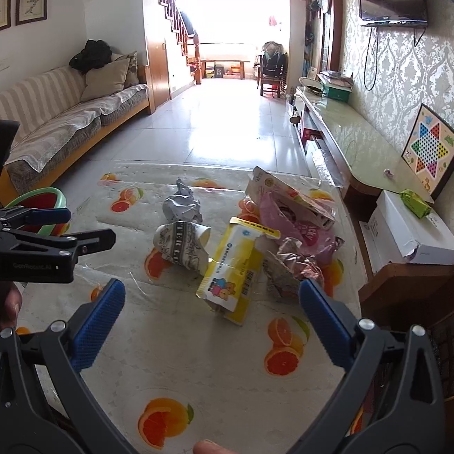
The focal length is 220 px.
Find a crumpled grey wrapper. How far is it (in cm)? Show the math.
Location: (182, 206)
Edge pixels: (164, 200), (199, 201)
Size in pixels = sqrt((199 - 164)^2 + (201 - 200)^2) = 35 px
True size ≈ 5.4 cm
Distance = focal length * true size / size in pixels = 220 * 5.4 / 35 = 33.9 cm
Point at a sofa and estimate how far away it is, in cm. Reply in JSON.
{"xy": [74, 115], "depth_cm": 120.1}
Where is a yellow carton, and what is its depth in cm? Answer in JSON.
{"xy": [235, 272], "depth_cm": 23.4}
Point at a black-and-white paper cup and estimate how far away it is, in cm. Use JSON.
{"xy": [181, 250], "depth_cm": 27.1}
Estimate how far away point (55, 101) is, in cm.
130.3
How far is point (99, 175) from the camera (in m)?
1.286
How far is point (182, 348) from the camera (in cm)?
21.5
